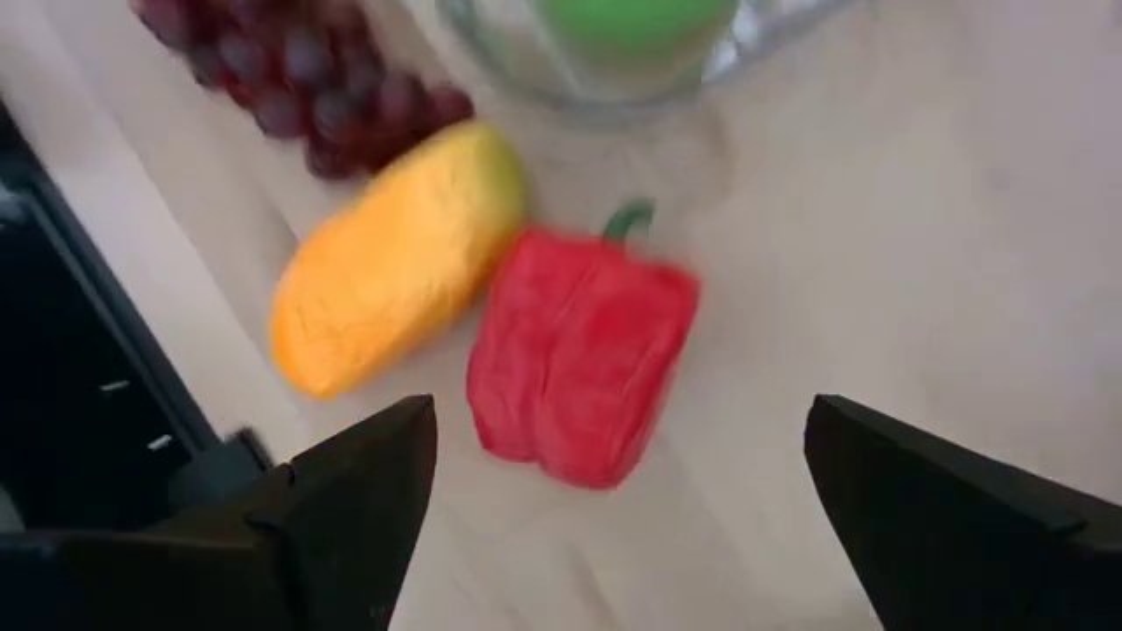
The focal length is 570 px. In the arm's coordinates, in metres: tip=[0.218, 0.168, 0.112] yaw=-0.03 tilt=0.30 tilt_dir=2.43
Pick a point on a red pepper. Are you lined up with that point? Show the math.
Red pepper: at (589, 307)
Where the gripper would land: (652, 342)
Error right in the picture ≈ -0.019 m
Error up in the picture ≈ 0.009 m
Picture right, in the arm's axes = (cos(yaw), sin(yaw)) = (cos(-0.03), sin(-0.03)) = (1.000, -0.030)
Picture up, in the arm's axes = (-sin(yaw), cos(yaw)) = (0.030, 1.000)
Move = error right * picture right + error up * picture up = -0.019 * (1.000, -0.030) + 0.009 * (0.030, 1.000) = (-0.019, 0.010) m
Goal = tip + move = (0.218, 0.168) + (-0.019, 0.010) = (0.199, 0.178) m
Length of the move = sqrt((-0.019)^2 + 0.010^2) = 0.021 m
Lined up (within 0.02 m)? 0.021 >= 0.02, so no
